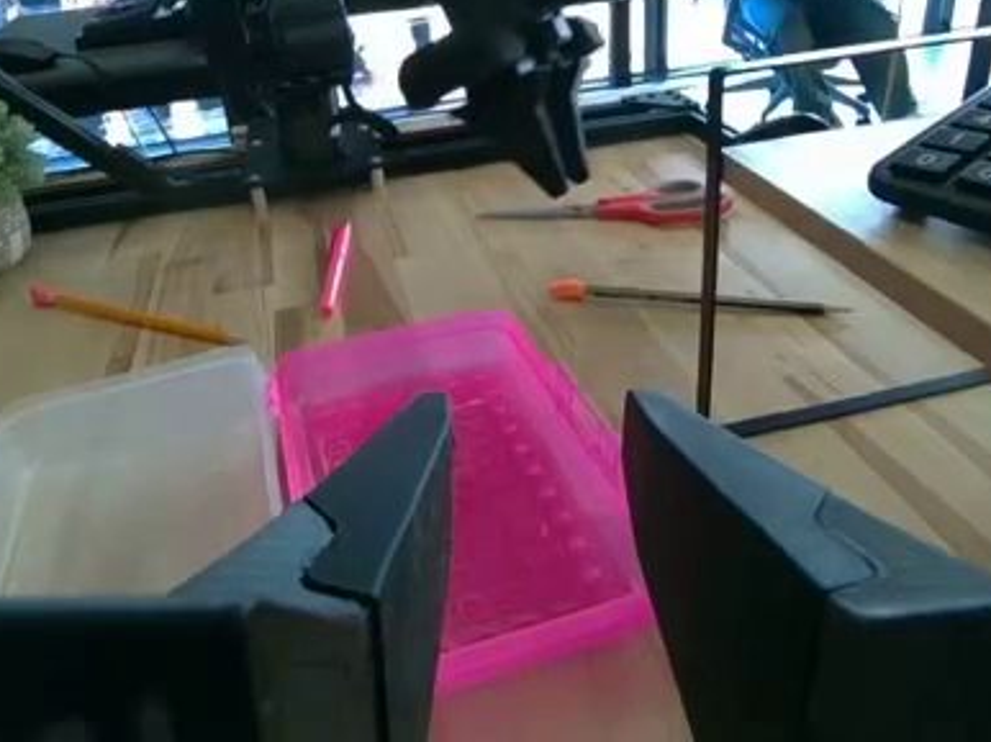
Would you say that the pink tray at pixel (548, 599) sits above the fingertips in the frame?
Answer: No.
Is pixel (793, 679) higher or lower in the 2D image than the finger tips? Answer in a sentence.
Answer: Pixel (793, 679) is lower in the 2D image.
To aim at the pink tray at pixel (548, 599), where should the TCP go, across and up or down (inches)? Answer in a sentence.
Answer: Shift it 0.8 inches right and 6.8 inches down.
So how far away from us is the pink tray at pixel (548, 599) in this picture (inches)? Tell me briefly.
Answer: Depth: 12.7 inches.
